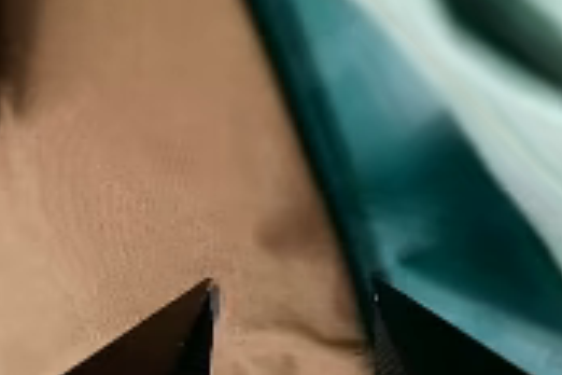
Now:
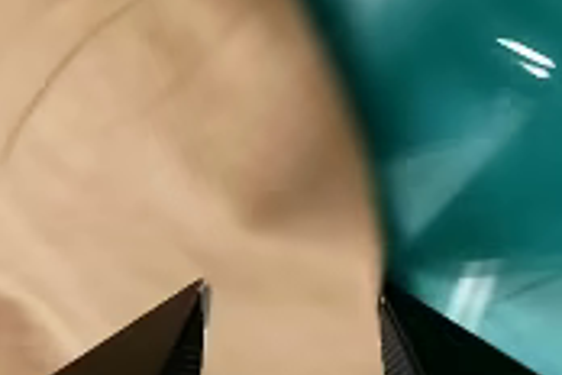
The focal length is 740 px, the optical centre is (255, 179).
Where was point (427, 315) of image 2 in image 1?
on the gripper
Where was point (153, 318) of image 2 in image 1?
on the gripper
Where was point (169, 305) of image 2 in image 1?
on the gripper
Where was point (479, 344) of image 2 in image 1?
on the gripper
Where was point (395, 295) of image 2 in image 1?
on the gripper
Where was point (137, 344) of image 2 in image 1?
on the gripper
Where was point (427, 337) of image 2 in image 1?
on the gripper
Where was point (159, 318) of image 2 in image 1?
on the gripper
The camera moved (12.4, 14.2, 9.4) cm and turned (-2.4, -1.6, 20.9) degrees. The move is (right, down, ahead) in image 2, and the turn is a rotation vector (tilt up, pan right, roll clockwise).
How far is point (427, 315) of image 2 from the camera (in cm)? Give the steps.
In image 1: it moves with the camera, so can't triangulate
Estimated depth ≈ 16.7 cm
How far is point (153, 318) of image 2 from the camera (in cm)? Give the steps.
In image 1: it moves with the camera, so can't triangulate
Estimated depth ≈ 16.7 cm
